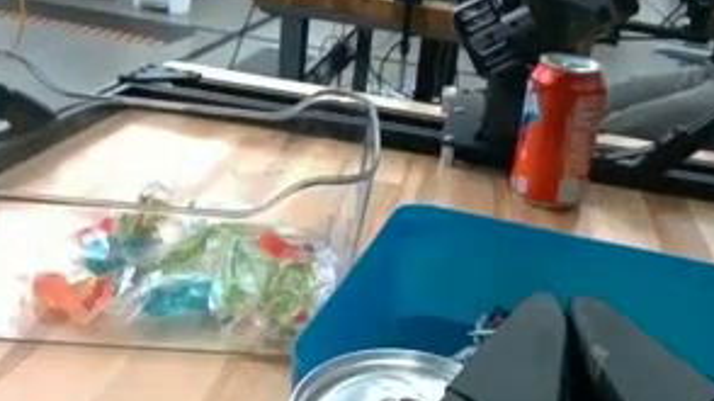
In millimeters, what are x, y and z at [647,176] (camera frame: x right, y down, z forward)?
(278, -23, 722)

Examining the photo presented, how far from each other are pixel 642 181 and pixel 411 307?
353 millimetres

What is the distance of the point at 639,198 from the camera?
0.706m

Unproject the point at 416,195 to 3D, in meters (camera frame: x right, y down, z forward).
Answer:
(0.052, -0.004, 0.663)

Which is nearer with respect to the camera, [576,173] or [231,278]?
[231,278]

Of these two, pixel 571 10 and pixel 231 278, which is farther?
pixel 571 10

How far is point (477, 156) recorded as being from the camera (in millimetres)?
742

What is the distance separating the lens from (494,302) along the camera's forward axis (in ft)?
1.528

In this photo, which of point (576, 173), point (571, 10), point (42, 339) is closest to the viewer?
point (42, 339)

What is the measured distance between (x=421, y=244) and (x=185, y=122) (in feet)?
1.254

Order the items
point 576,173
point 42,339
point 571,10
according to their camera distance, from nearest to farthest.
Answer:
point 42,339 → point 571,10 → point 576,173

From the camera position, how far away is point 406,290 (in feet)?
1.566

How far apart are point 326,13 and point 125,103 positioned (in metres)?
1.049

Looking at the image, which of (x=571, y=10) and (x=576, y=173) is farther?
(x=576, y=173)

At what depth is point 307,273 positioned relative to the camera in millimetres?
475

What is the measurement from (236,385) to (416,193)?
11.80 inches

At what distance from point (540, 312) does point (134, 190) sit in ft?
1.817

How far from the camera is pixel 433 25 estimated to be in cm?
172.9

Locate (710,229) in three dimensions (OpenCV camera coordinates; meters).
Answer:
(0.309, 0.026, 0.651)

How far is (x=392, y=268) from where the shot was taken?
46.9 cm

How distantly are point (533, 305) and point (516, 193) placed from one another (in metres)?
0.591

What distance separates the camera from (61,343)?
0.433 metres

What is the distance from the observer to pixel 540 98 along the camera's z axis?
0.628 m
